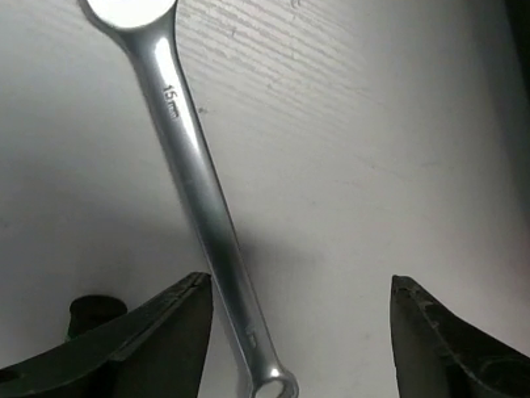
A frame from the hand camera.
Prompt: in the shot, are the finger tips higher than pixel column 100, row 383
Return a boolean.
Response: True

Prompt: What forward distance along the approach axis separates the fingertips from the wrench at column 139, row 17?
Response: 2.8 inches

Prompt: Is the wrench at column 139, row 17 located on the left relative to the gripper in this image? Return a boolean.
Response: True

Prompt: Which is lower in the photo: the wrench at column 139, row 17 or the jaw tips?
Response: The jaw tips

